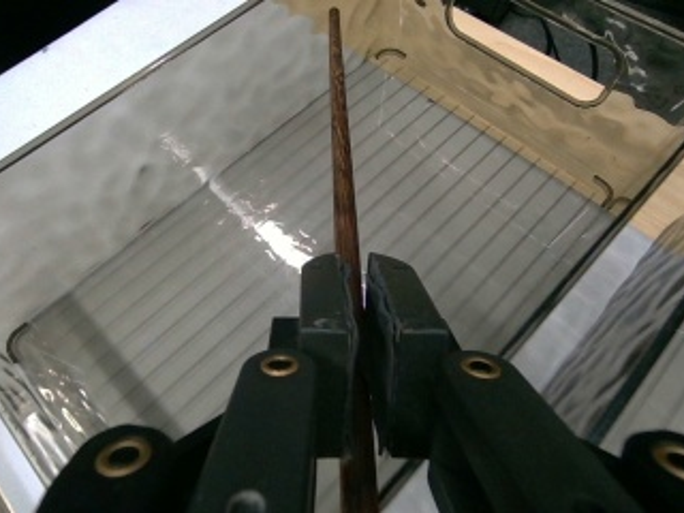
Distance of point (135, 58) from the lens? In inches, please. About 10.6in.
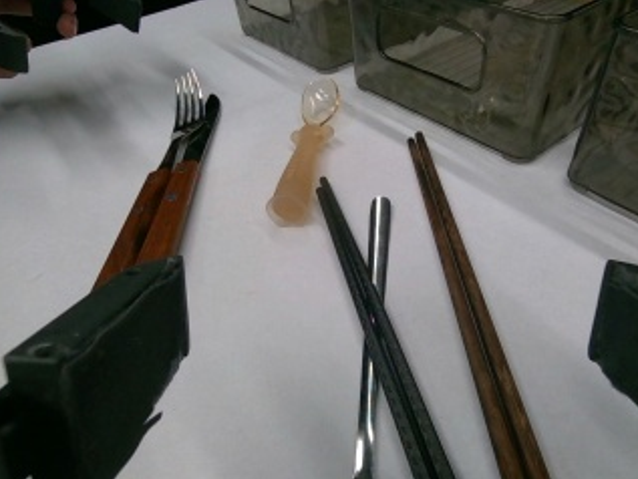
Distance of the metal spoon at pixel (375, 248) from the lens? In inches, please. About 7.9in.
